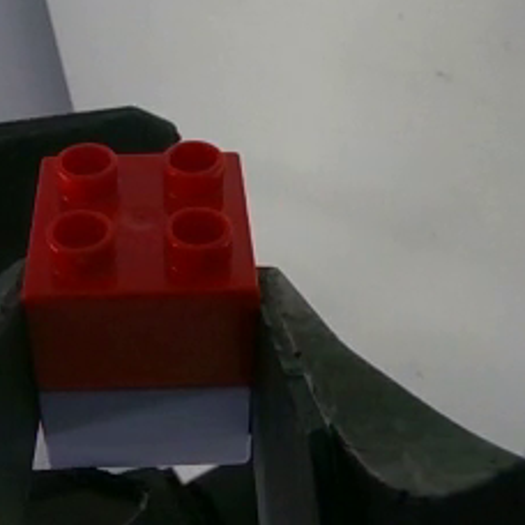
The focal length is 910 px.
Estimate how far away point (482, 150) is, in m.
0.351
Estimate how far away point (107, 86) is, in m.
0.671
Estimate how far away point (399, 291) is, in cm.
43.3
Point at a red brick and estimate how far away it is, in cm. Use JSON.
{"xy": [143, 268], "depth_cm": 12.7}
